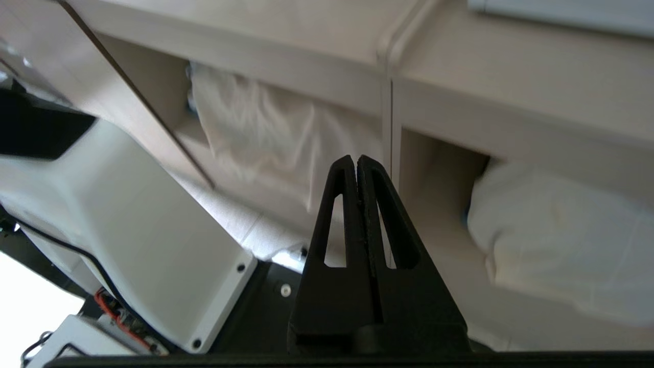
Prompt: Say which is more distant from the camera: the spot at [494, 271] or the spot at [234, 133].
A) the spot at [234, 133] B) the spot at [494, 271]
Response: A

Prompt: Could you work out the distance between the spot at [566, 322] and the spot at [447, 113]?
A) 61.9 cm B) 34.7 cm
Response: A

Prompt: Say which is nearer to the lens: the spot at [566, 322] or the spot at [336, 54].
A) the spot at [566, 322] B) the spot at [336, 54]
Response: B

Prompt: Tell me which of the spot at [447, 113] and the spot at [171, 69] is more distant from the lens.
A) the spot at [447, 113] B) the spot at [171, 69]
Response: B

Prompt: Depth reading at the spot at [86, 85]?
A) 61.6 cm B) 120.1 cm
Response: B

Prompt: Say how far the spot at [336, 54] is from the spot at [171, 69].
A) 53.6 cm B) 35.1 cm C) 81.9 cm
Response: C

